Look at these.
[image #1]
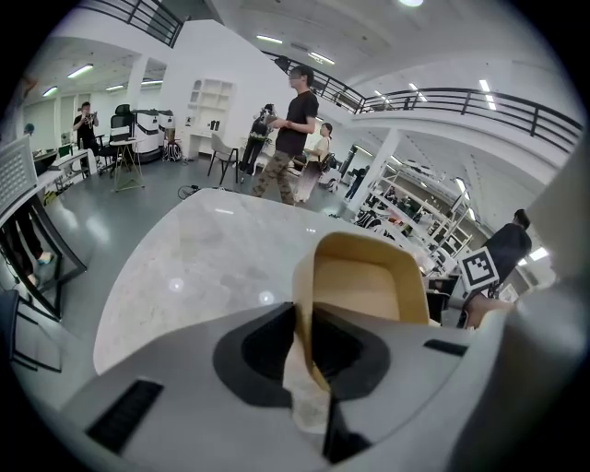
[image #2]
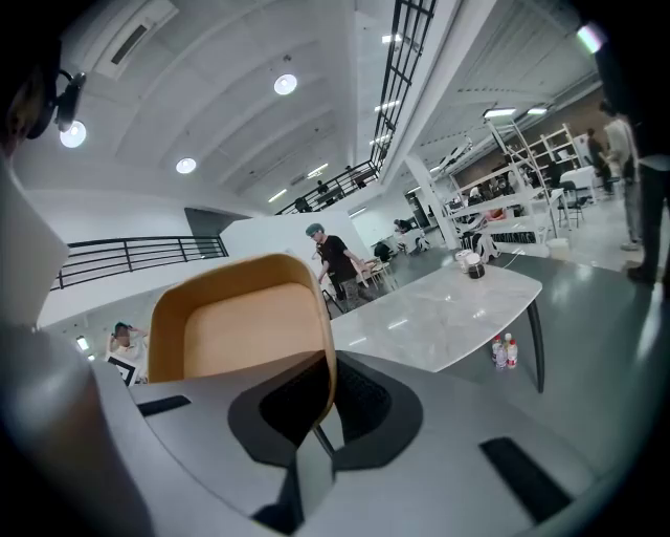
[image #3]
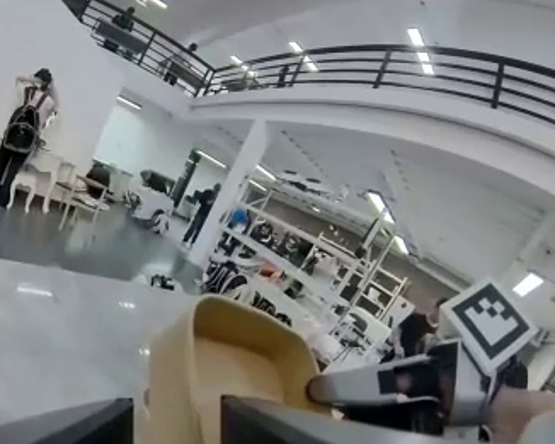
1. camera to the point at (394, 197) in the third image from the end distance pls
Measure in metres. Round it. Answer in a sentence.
The camera is 2.91 m from the point at (394, 197) in the third image from the end.
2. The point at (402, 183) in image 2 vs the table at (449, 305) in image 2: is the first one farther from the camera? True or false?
true
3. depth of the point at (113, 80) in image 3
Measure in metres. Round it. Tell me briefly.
Its depth is about 2.79 m.
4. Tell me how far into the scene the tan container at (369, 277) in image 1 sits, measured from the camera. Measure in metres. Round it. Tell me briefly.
It's roughly 0.16 m from the lens.
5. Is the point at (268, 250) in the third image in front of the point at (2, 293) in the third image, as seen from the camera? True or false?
false
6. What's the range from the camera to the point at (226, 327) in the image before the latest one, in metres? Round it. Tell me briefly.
Close to 0.15 m.
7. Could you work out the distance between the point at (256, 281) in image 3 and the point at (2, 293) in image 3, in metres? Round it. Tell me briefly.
The distance is about 2.76 m.
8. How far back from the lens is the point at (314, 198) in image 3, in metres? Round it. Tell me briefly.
That's 3.03 m.
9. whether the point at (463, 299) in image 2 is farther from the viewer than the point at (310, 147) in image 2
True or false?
false
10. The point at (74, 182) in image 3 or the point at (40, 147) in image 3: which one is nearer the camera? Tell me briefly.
Pretty sure it's the point at (40, 147) in image 3.
